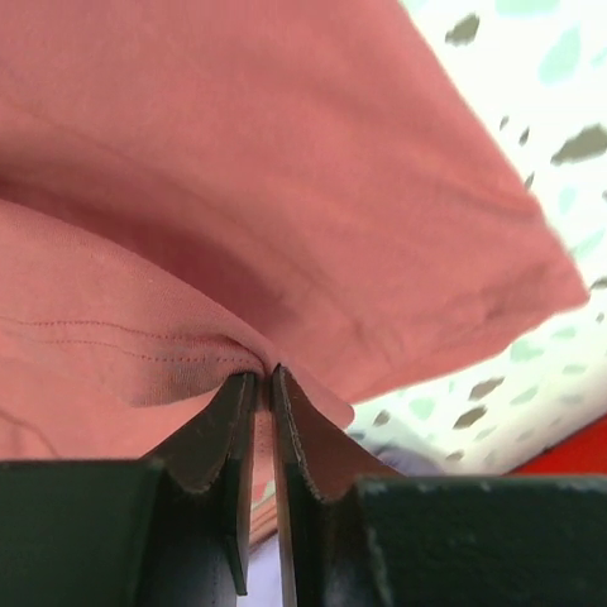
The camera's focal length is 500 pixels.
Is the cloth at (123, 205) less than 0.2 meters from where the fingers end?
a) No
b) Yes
b) Yes

